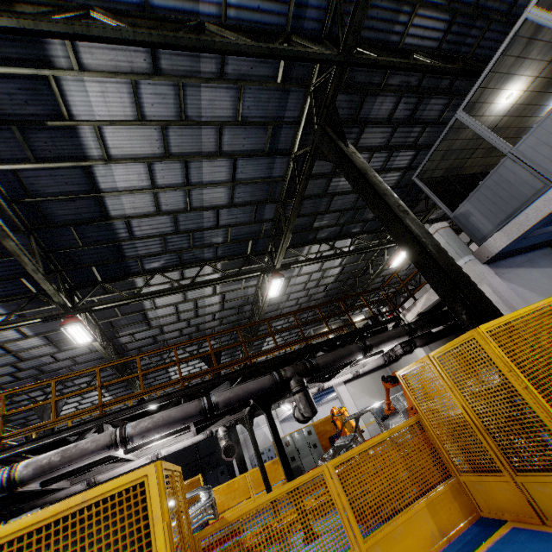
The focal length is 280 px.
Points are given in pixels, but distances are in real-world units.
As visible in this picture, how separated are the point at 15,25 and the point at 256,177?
599 centimetres

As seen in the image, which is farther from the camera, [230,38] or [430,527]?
[230,38]

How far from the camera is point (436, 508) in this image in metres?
4.13

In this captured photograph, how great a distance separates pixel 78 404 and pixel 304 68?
2322 centimetres

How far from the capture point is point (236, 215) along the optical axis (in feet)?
33.1

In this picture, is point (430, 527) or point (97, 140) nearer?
point (430, 527)

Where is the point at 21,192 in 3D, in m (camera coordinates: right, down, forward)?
(-6.20, -2.03, 6.74)

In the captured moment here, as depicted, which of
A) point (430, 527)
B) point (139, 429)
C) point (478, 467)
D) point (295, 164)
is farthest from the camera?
point (295, 164)

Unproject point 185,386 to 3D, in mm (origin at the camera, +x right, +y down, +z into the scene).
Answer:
(-2509, 3056, 7609)

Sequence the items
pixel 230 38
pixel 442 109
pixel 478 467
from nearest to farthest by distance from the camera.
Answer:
pixel 478 467 < pixel 230 38 < pixel 442 109

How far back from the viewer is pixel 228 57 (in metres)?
6.10

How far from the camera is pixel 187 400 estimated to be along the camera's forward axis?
7.44 meters

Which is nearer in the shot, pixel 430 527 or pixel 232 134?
pixel 430 527

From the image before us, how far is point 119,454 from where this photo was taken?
7641 mm

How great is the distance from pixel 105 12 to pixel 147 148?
263cm

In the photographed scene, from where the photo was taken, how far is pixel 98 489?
2053 mm

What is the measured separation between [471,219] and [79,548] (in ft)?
30.8

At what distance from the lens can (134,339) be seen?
1448 cm

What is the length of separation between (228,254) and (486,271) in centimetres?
887

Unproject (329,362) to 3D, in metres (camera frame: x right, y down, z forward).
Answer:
(1.59, 2.60, 8.28)

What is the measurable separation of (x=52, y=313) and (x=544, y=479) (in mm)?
12084

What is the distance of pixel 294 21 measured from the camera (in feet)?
19.8

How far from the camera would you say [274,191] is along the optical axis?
9.83 metres
